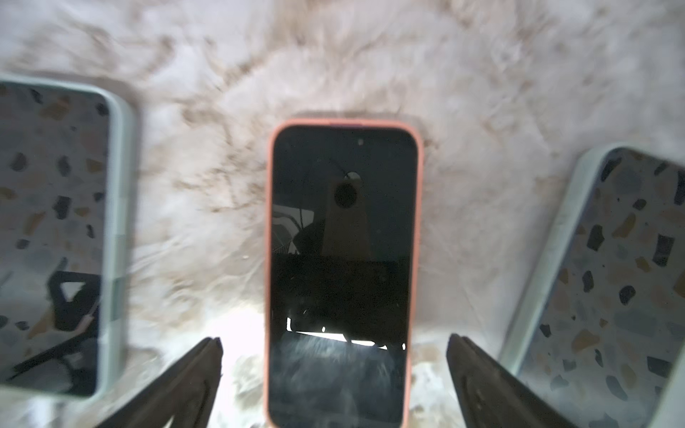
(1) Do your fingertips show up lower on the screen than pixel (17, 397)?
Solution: no
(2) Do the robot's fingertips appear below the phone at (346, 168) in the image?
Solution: yes
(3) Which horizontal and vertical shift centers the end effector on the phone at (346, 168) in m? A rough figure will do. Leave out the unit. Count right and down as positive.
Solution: +0.00, -0.05
